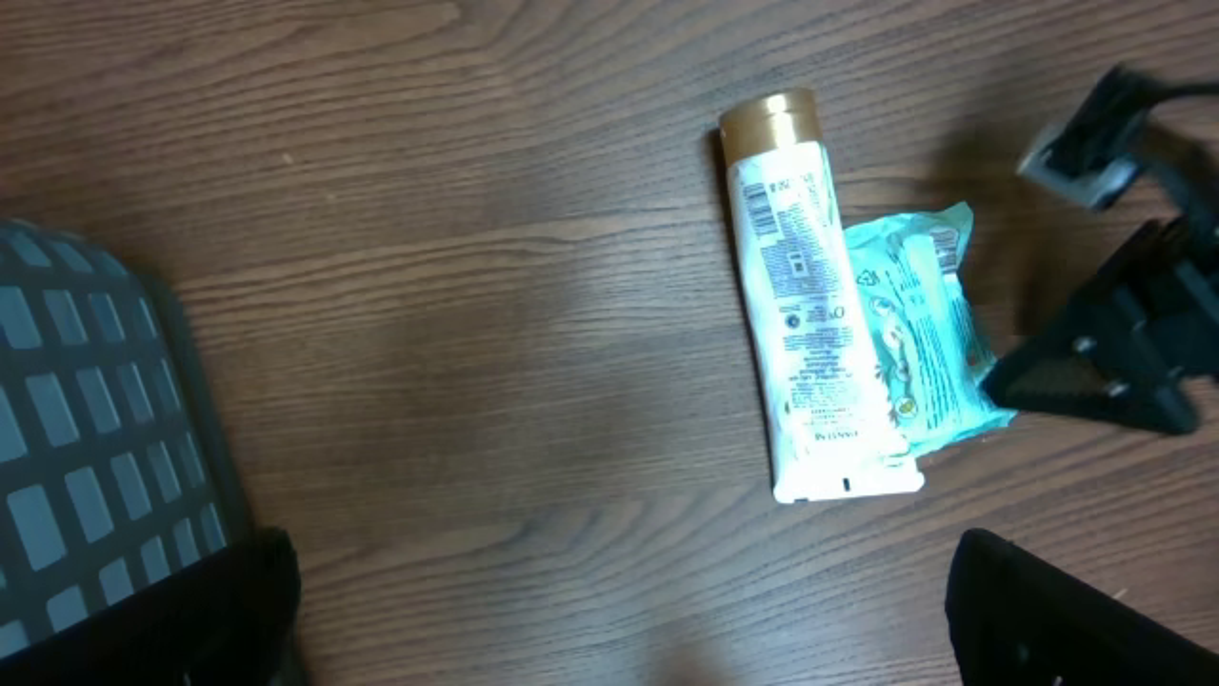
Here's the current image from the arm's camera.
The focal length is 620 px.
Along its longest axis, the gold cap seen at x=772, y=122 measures 5 centimeters.
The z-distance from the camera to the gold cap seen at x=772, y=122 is 29 centimeters.
